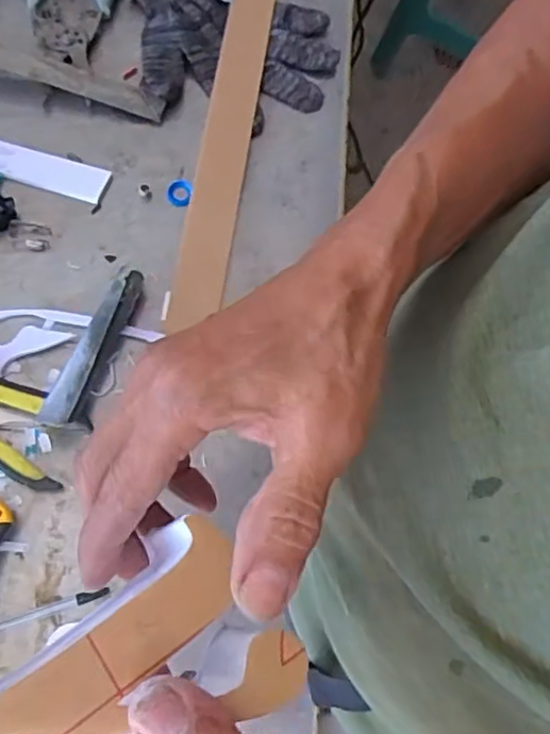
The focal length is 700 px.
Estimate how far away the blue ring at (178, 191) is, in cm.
57.2
